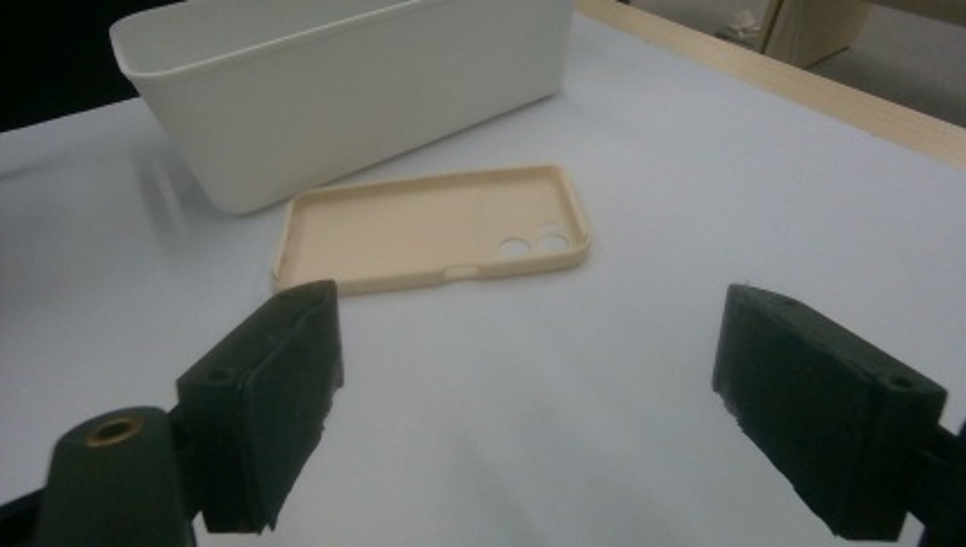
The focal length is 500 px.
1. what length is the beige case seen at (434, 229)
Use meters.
roughly 0.171 meters
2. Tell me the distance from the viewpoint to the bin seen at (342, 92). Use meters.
roughly 0.281 meters
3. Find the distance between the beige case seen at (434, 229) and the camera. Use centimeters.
roughly 28.4 centimeters
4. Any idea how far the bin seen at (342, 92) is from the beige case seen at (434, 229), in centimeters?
roughly 9.4 centimeters
